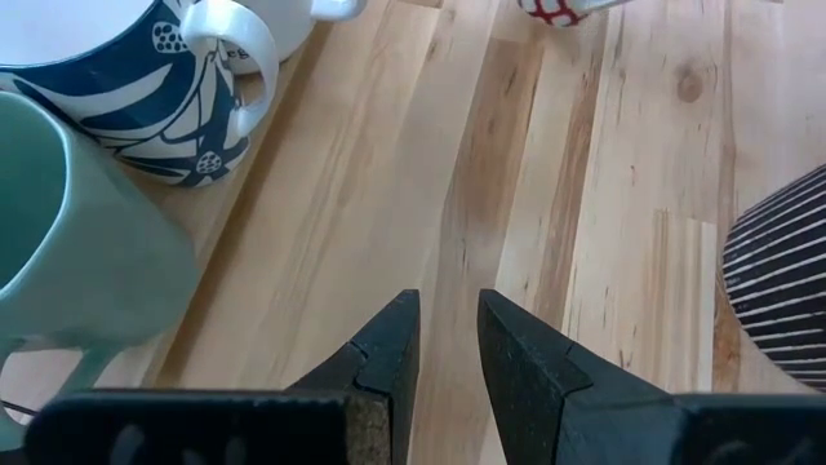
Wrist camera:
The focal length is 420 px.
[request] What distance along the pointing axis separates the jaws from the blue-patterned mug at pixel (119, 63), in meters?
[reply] Estimated 0.06 m.
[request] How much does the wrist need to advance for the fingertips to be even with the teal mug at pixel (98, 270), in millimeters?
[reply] Around 37 mm to go.
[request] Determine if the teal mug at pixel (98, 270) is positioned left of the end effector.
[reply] yes
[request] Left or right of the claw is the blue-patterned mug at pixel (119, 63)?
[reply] It's left for the blue-patterned mug at pixel (119, 63).
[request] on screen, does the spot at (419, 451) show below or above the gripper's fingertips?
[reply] The spot at (419, 451) appears below the gripper's fingertips in the image.
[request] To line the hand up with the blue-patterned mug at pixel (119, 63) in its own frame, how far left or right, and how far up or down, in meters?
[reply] It's 0.11 m left and 0.06 m up in the gripper's frame.
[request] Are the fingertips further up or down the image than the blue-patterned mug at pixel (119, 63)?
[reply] The fingertips are further down in the image.
